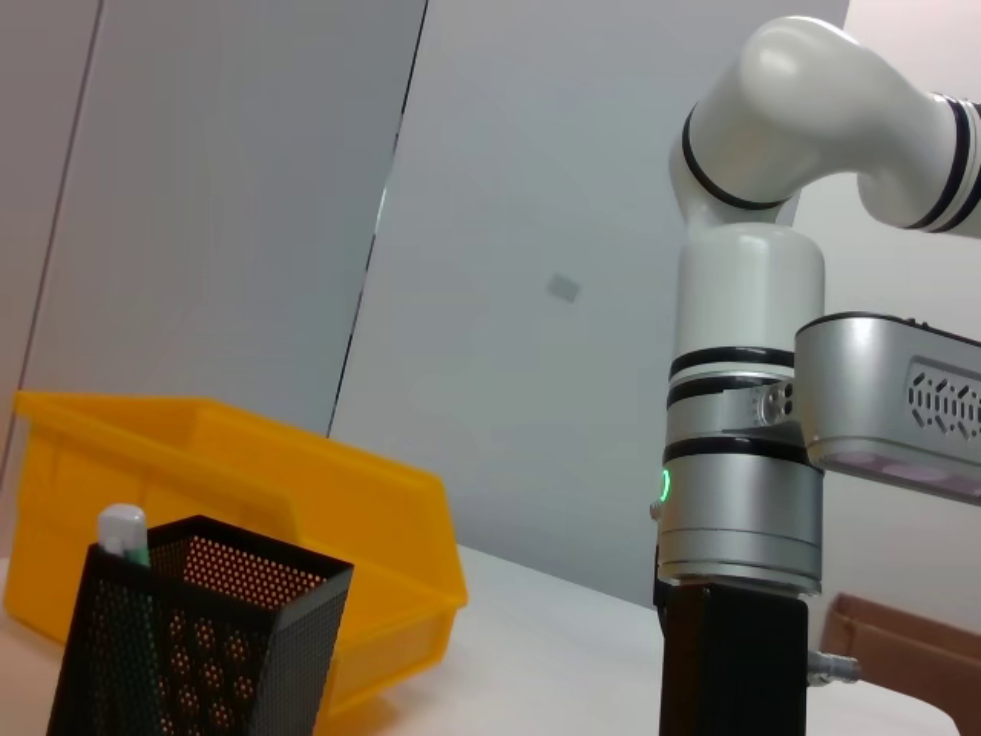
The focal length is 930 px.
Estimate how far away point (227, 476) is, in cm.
42.3
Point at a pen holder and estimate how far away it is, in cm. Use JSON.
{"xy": [203, 643], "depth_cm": 30.9}
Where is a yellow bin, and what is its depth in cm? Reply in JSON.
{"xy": [181, 459], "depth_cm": 43.6}
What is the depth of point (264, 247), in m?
0.769
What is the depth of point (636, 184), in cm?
92.2
